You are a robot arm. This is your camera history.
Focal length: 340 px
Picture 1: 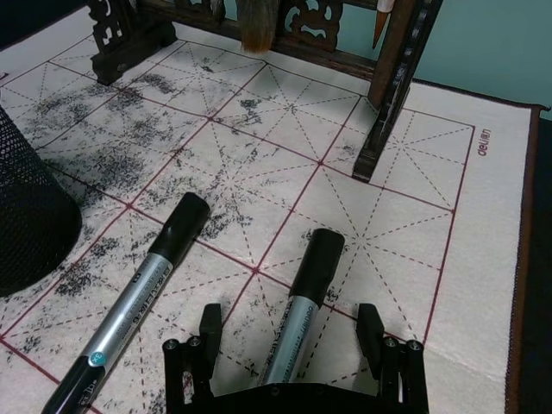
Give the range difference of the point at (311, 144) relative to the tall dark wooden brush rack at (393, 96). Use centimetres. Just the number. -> 5.8
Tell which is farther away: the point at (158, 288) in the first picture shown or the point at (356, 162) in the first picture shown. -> point at (356, 162) in the first picture shown
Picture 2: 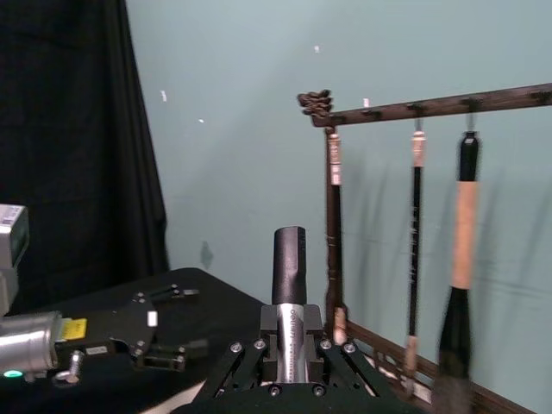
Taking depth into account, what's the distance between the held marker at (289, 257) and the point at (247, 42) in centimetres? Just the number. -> 53.1
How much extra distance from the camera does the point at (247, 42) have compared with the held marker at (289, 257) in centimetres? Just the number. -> 42.4
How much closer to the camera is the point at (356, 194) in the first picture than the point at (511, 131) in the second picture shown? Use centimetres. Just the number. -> 7.9
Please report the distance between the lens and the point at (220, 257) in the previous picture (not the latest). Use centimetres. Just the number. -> 21.2
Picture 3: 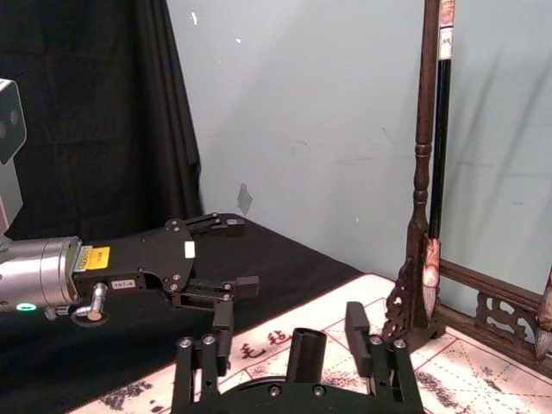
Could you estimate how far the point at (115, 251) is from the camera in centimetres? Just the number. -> 29.2
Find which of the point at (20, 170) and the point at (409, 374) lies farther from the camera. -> point at (20, 170)
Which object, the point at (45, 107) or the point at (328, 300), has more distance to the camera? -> point at (45, 107)
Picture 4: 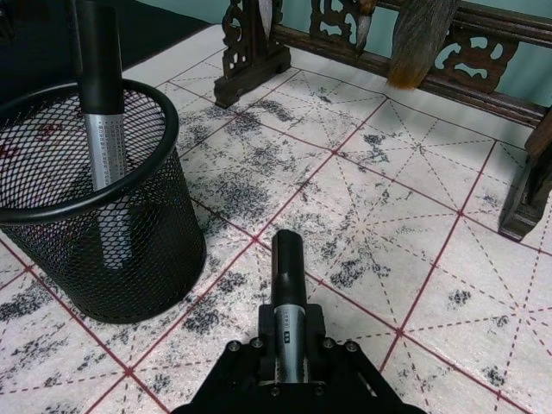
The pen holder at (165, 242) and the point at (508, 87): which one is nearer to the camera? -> pen holder at (165, 242)
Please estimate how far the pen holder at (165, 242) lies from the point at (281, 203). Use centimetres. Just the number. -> 9.8
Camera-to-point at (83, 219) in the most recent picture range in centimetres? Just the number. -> 12.4
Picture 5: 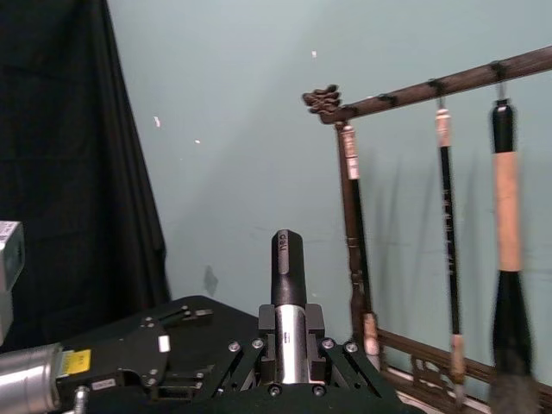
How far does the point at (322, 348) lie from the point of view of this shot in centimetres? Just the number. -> 14.3
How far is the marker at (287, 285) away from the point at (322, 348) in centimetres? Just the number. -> 3.3
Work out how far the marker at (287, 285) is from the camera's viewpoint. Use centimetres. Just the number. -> 16.4
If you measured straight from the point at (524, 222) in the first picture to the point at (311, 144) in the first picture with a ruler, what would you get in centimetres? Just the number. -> 15.8
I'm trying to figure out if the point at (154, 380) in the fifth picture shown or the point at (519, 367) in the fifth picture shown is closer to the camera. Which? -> point at (519, 367) in the fifth picture shown
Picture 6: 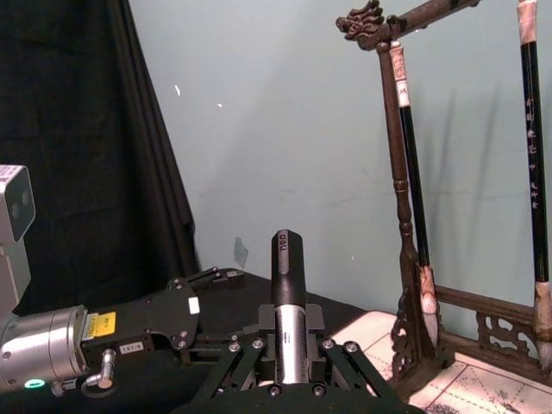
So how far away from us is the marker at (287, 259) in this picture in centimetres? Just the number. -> 17.3
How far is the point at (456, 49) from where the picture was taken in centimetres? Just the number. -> 34.1
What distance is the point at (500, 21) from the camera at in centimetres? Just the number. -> 30.9
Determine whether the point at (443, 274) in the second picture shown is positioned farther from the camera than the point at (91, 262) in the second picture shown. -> No
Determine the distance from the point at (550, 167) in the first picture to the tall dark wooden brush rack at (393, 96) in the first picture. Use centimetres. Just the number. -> 14.6
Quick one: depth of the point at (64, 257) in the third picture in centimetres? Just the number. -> 26.6
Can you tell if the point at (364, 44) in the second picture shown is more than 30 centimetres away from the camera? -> Yes
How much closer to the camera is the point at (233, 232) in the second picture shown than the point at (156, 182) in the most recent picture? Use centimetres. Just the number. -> 13.7
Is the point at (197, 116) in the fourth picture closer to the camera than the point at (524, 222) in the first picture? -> No
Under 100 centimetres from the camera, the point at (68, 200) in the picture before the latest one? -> Yes
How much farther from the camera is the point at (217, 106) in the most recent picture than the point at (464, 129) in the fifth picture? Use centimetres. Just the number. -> 35.4
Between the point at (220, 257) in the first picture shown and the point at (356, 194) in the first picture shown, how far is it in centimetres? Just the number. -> 10.5
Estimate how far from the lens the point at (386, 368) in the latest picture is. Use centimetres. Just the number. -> 37.3
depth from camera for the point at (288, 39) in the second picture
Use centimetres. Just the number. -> 52.2
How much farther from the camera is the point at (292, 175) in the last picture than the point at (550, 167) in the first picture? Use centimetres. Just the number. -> 33.1
